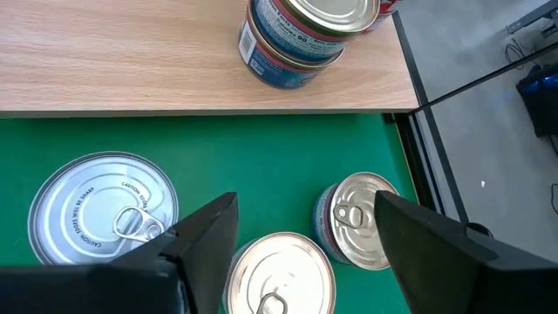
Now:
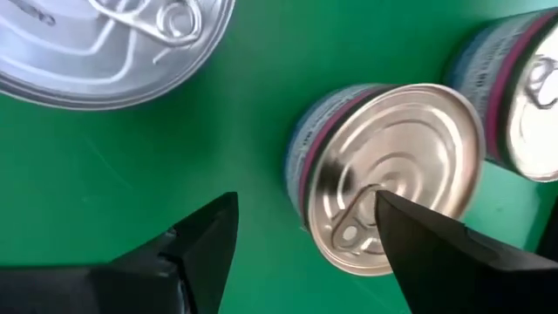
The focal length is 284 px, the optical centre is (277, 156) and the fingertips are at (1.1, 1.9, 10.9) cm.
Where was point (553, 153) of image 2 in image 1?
[376, 251]
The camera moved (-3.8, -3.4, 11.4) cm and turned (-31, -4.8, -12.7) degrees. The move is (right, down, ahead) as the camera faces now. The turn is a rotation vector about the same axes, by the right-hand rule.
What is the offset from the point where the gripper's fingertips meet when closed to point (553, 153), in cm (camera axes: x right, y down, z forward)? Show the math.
In image 1: (376, 251)
Lens distortion: small
Corrected for the turn = (376, 251) rotated by (31, 4.8, 12.7) degrees = (392, 117)
Shift in x = 392 - 553 = -161 px
Pixels from centre = 392 - 277 = 115 px
Depth = (focal length × move right - pixels from centre × move ahead) / shift = (284 × (-3.8) - 115 × 11.4) / (-161) = (-1079.2 - 1311) / (-161) = -2390.2 / (-161) = 14.8 cm
Right of the camera = (x - centre x) × depth / focal length = (553 - 277) × 14.8 / 284 = 14.4 cm
Down from the camera = (y - centre y) × depth / focal length = (153 - 156) × 14.8 / 284 = -0.2 cm
From the fingertips = (right, down, depth) - fingertips = (14.4, -0.2, 14.8) - (1.1, 1.9, 10.9) = (13.3, -2.1, 3.9) cm
Would the fingertips close on that exact spot? no
